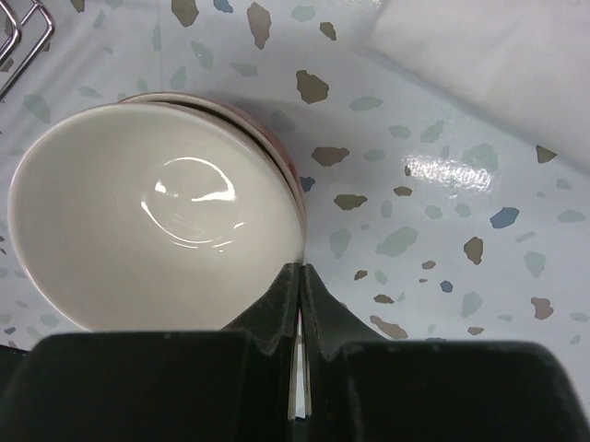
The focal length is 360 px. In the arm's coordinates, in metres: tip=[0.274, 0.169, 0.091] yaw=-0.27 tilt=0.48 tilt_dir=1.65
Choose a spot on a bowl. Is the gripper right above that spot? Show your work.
Bowl: pixel (152, 221)
Spot straight below the gripper: (323, 201)
Offset right in the picture ~ -0.084 m
Offset up in the picture ~ 0.003 m
Picture right, in the arm's axes = (cos(yaw), sin(yaw)) = (cos(-0.27), sin(-0.27)) = (0.964, -0.267)
Picture up, in the arm's axes = (-sin(yaw), cos(yaw)) = (0.267, 0.964)
Move = offset right * picture right + offset up * picture up = -0.084 * (0.964, -0.267) + 0.003 * (0.267, 0.964) = (-0.080, 0.025) m
Goal = tip + move = (0.274, 0.169) + (-0.080, 0.025) = (0.194, 0.194) m
Length of the move = sqrt((-0.080)**2 + 0.025**2) = 0.084 m
Lined up (within 0.02 m)? 0.084 >= 0.02, so no
